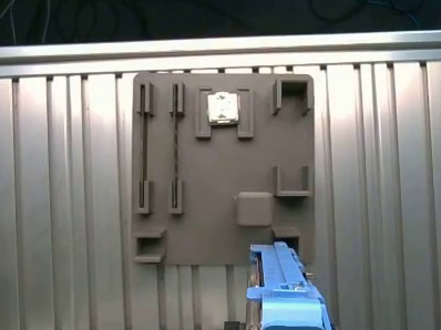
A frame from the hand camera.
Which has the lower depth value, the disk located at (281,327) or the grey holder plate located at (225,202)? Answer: The disk
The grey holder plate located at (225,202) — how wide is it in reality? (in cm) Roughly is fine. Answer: ~20 centimeters
